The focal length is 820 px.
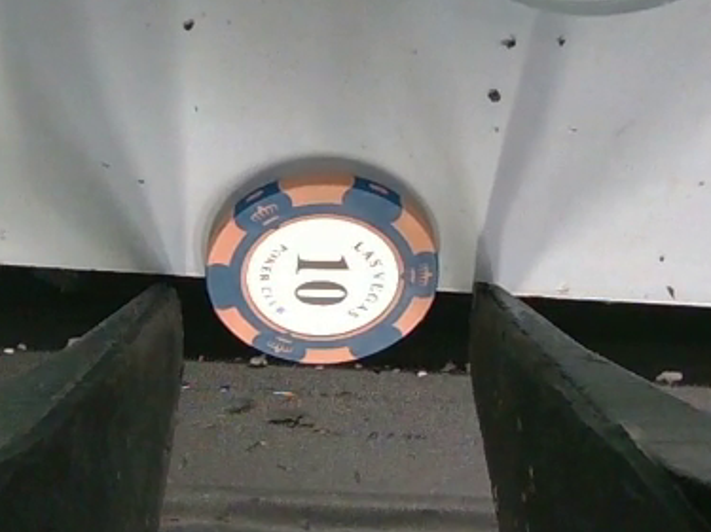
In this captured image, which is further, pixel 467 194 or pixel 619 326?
pixel 619 326

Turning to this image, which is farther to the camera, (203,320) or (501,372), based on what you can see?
(203,320)

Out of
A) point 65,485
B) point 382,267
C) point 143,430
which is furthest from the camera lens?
point 382,267

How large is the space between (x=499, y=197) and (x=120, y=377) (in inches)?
2.64

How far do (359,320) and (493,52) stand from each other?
2.10 inches

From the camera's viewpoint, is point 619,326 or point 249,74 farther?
point 619,326

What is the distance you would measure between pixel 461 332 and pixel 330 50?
0.205 feet

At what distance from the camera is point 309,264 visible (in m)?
0.14

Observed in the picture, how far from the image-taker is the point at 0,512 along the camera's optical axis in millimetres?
67

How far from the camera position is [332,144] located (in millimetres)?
127

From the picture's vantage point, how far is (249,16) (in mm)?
113

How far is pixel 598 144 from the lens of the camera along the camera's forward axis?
0.13 metres

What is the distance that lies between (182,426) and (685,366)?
10.0 cm

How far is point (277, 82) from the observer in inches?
4.71

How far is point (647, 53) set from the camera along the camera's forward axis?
0.395 ft

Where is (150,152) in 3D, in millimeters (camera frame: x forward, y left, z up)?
(126, 32, 18)

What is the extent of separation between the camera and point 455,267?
14.4 centimetres

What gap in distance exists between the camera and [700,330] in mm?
160

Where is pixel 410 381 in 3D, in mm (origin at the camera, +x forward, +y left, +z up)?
(159, -10, -22)

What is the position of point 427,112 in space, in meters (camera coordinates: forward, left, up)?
(0.124, -0.011, 0.024)

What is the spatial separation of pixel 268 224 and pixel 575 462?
0.06m

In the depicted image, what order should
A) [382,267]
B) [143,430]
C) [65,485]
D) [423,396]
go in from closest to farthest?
[65,485] → [143,430] → [382,267] → [423,396]

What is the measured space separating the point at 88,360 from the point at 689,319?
11.1 centimetres
